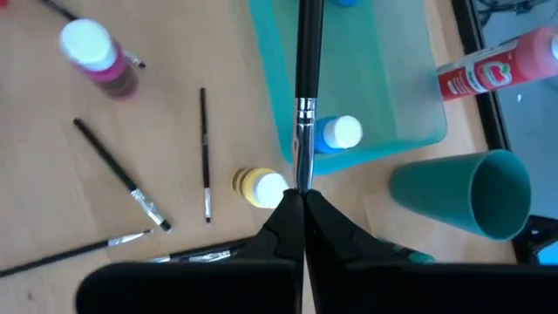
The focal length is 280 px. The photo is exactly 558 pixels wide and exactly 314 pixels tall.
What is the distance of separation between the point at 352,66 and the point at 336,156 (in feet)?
0.404

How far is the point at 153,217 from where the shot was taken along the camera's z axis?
10.87 inches

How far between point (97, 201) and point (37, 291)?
8.8 cm

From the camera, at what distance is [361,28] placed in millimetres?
366

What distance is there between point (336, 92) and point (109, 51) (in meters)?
0.248

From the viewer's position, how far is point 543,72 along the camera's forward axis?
0.906 feet

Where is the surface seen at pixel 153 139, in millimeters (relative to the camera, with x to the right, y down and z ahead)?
(-124, -16, 282)

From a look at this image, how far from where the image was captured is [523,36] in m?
0.283

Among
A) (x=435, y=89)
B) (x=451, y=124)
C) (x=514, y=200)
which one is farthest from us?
(x=451, y=124)

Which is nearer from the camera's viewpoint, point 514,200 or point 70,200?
point 70,200

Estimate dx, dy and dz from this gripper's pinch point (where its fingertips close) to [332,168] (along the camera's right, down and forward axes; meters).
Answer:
(0.045, -0.005, 0.181)

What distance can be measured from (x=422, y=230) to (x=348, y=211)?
12.3cm

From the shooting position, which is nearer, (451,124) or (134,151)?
(134,151)

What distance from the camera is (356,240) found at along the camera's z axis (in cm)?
6.7

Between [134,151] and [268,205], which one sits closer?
[268,205]

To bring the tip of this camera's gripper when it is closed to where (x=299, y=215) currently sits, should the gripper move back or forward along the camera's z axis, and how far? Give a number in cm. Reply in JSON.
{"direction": "back", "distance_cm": 2.8}

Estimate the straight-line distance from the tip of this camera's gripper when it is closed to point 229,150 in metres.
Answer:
0.208

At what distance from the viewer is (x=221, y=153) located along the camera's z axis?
303 mm

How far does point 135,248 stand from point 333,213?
0.836 feet

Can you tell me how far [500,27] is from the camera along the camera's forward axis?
1684 mm

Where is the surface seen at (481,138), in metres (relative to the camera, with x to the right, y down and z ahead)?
(0.313, -0.026, 0.431)

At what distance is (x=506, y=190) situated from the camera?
0.290 metres

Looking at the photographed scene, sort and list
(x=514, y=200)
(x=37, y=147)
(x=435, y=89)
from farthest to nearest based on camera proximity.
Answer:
(x=435, y=89) → (x=514, y=200) → (x=37, y=147)

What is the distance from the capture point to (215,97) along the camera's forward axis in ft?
0.995

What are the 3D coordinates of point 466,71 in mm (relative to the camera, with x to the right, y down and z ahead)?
(223, -98, 331)

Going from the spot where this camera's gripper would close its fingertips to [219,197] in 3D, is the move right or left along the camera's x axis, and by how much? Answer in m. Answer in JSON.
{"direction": "left", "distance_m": 0.073}

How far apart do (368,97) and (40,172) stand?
0.360 m
